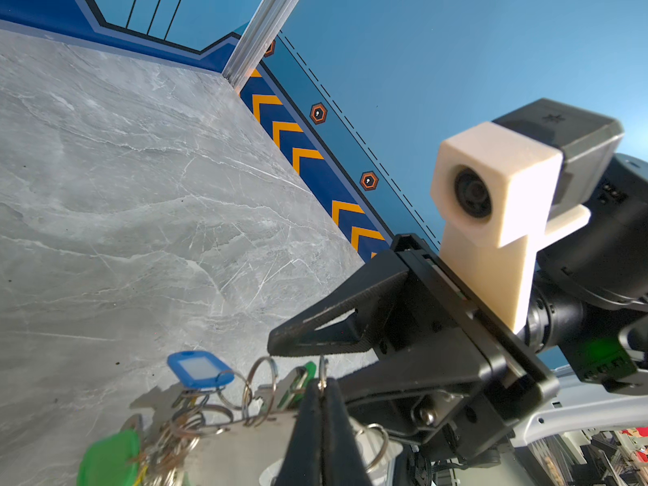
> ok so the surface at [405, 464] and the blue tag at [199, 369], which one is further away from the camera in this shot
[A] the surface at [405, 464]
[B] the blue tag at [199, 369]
[A] the surface at [405, 464]
